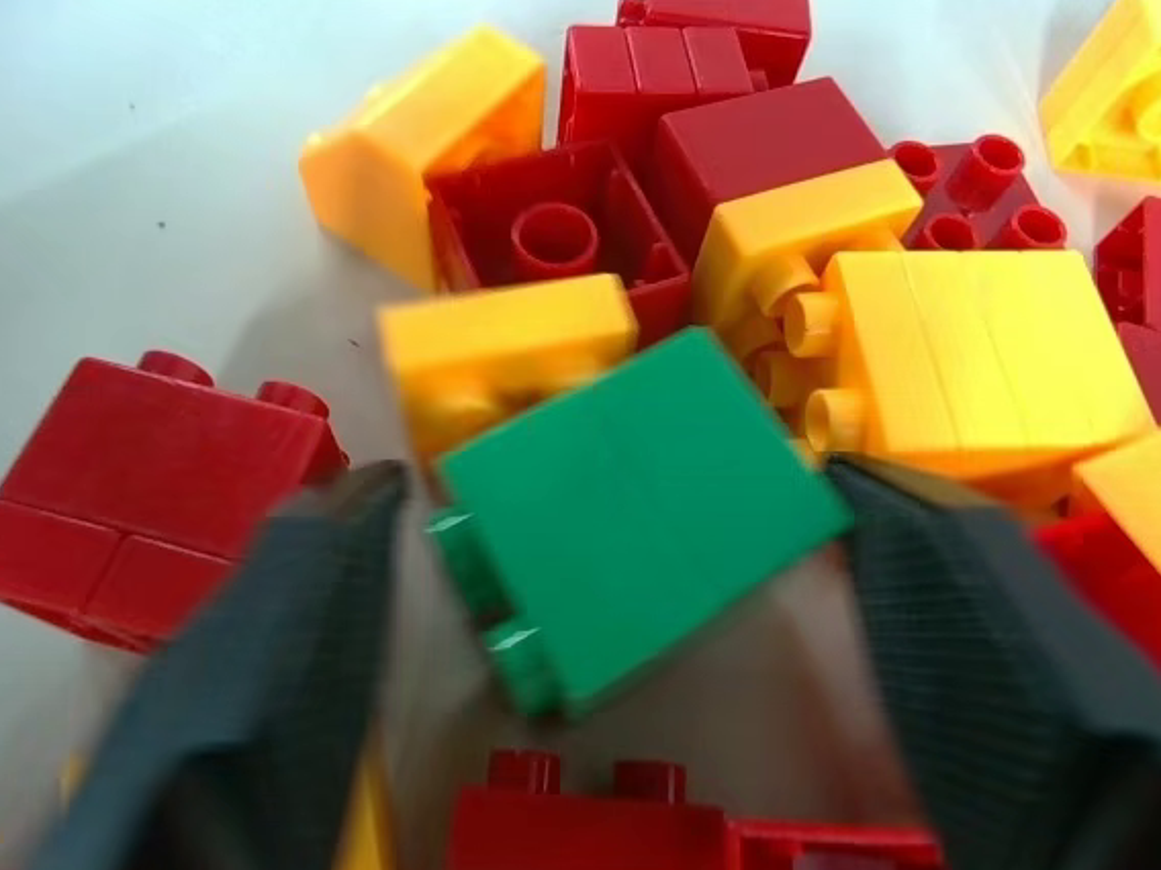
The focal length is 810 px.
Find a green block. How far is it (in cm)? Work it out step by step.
Pixel: (634, 511)
Edge pixels: (540, 405), (698, 629)
Size in the image = sqrt((698 - 540)**2 + (629 - 405)**2) = 274 px
True size ~ 3.0 cm
Distance from the camera = focal length * true size / size in the image = 810 * 3.0 / 274 = 8.9 cm
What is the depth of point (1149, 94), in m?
0.155
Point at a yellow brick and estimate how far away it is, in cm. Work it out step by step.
Pixel: (499, 348)
Edge pixels: (395, 395), (632, 316)
Size in the image = sqrt((632 - 395)**2 + (395 - 316)**2) = 250 px
True size ~ 3.1 cm
Distance from the camera = focal length * true size / size in the image = 810 * 3.1 / 250 = 10.0 cm
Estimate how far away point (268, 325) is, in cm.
13.2
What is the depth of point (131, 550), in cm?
8.8
